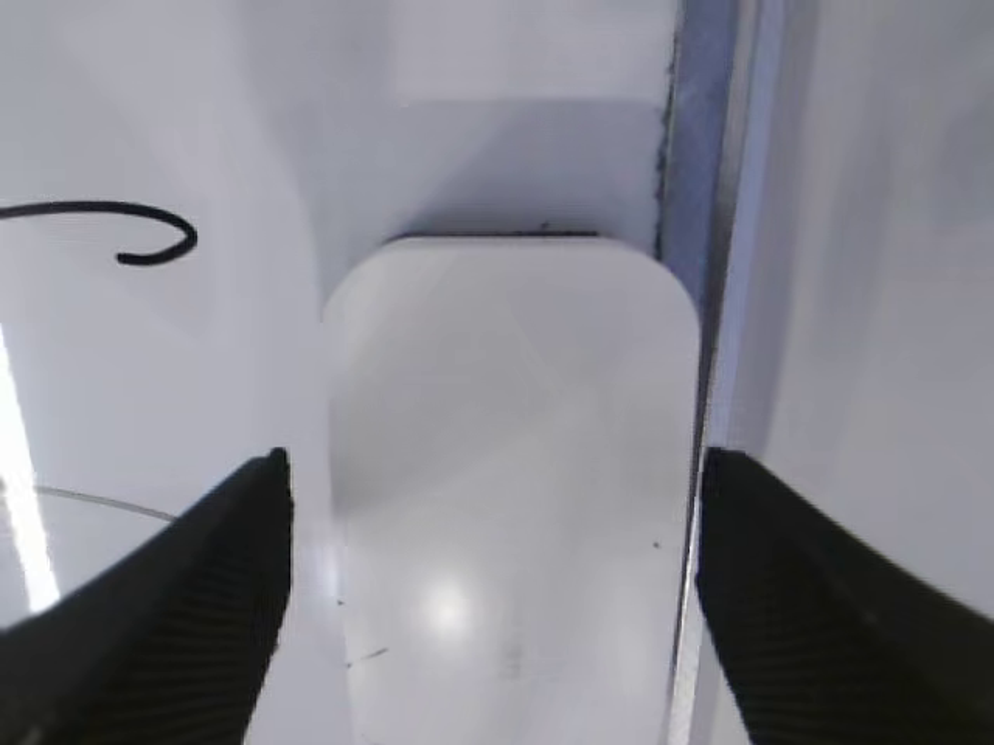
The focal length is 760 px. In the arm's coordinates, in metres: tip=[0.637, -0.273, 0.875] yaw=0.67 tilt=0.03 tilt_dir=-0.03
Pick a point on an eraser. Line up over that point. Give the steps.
Eraser: at (513, 343)
Where the gripper would land: (491, 473)
Error right in the picture ~ 0.004 m
Error up in the picture ~ 0.023 m
Picture right, in the arm's axes = (cos(yaw), sin(yaw)) = (cos(0.67), sin(0.67)) = (0.784, 0.621)
Picture up, in the arm's axes = (-sin(yaw), cos(yaw)) = (-0.621, 0.784)
Move = error right * picture right + error up * picture up = 0.004 * (0.784, 0.621) + 0.023 * (-0.621, 0.784) = (-0.011, 0.021) m
New position = tip + move = (0.637, -0.273) + (-0.011, 0.021) = (0.626, -0.252) m
Distance to move = sqrt((-0.011)**2 + 0.021**2) = 0.024 m
Lined up to begin with (within 0.02 m)? 0.024 >= 0.02, so no
